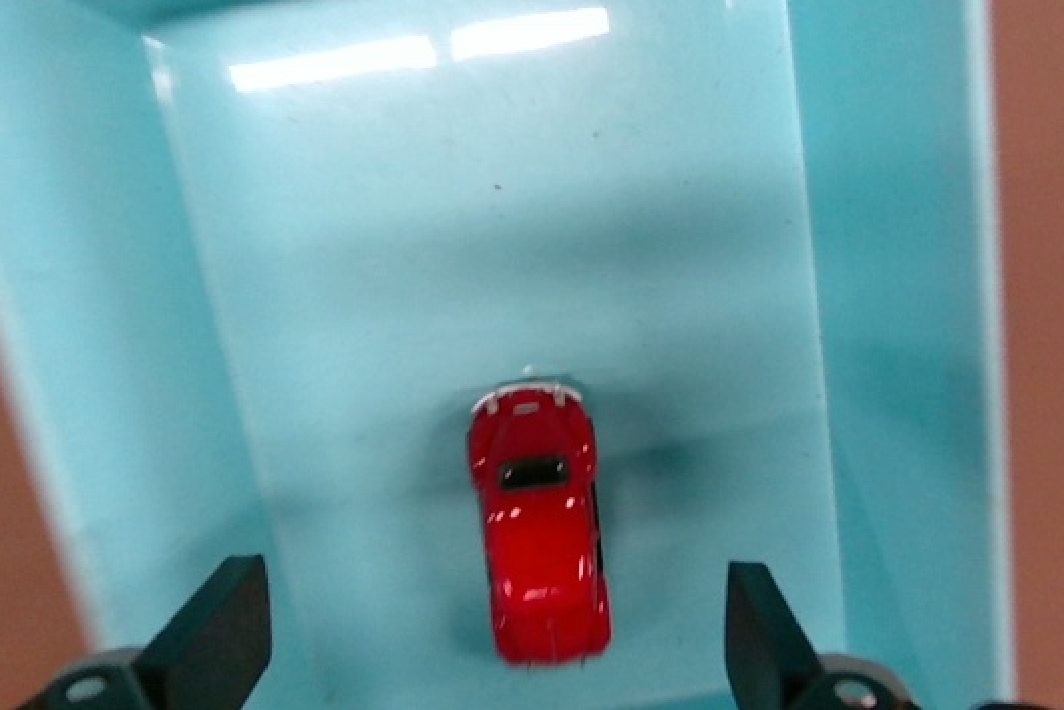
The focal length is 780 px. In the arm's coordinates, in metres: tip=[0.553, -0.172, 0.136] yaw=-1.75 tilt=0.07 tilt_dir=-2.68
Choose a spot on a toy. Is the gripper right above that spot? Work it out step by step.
Toy: at (532, 441)
Going straight down, the gripper lands at: (509, 419)
Gap right in the picture ≈ 0.008 m
Gap up in the picture ≈ -0.006 m
Picture right, in the arm's axes = (cos(yaw), sin(yaw)) = (cos(-1.75), sin(-1.75)) = (-0.178, -0.984)
Picture up, in the arm's axes = (-sin(yaw), cos(yaw)) = (0.984, -0.178)
Move = gap right × picture right + gap up × picture up = 0.008 × (-0.178, -0.984) + (-0.006) × (0.984, -0.178) = (-0.007, -0.007) m
Goal = tip + move = (0.553, -0.172) + (-0.007, -0.007) = (0.546, -0.179) m
Length of the move = √((-0.007)² + (-0.007)²) = 0.010 m
Lined up (within 0.02 m)? 0.010 < 0.02, so yes
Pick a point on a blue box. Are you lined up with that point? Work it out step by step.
Blue box: at (338, 125)
Going straight down, the gripper lands at: (509, 419)
Gap right in the picture ≈ -0.057 m
Gap up in the picture ≈ 0.100 m
Picture right, in the arm's axes = (cos(yaw), sin(yaw)) = (cos(-1.75), sin(-1.75)) = (-0.178, -0.984)
Picture up, in the arm's axes = (-sin(yaw), cos(yaw)) = (0.984, -0.178)
Move = gap right × picture right + gap up × picture up = -0.057 × (-0.178, -0.984) + 0.100 × (0.984, -0.178) = (0.109, 0.038) m
Goal = tip + move = (0.553, -0.172) + (0.109, 0.038) = (0.662, -0.134) m
Length of the move = √(0.109² + 0.038²) = 0.115 m
Lined up (within 0.02 m)? 0.115 ≥ 0.02, so no
